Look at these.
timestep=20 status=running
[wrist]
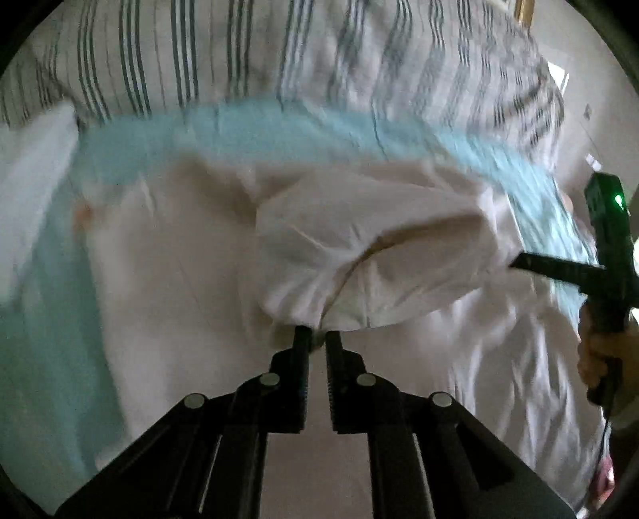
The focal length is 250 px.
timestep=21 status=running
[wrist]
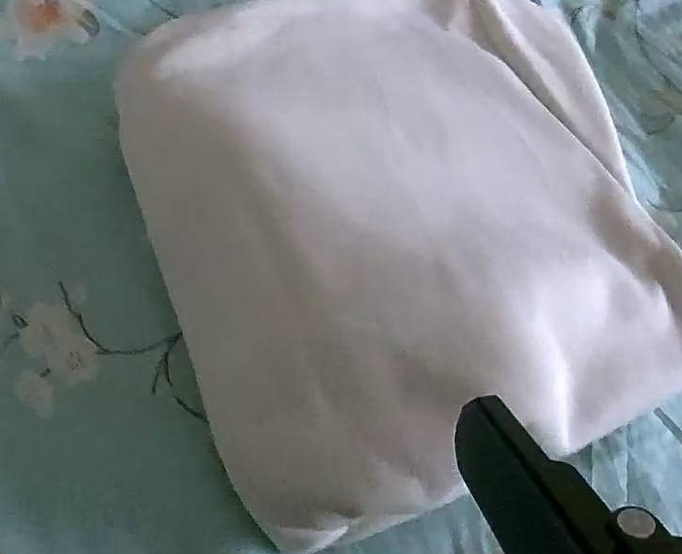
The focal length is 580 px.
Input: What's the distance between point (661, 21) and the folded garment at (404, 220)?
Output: approximately 37.9cm
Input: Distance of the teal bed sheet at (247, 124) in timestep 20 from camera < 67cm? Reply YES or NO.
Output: YES
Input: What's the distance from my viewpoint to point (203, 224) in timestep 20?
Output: approximately 20.0cm
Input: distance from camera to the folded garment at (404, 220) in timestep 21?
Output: approximately 21.8cm
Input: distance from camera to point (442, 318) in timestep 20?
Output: approximately 19.2cm
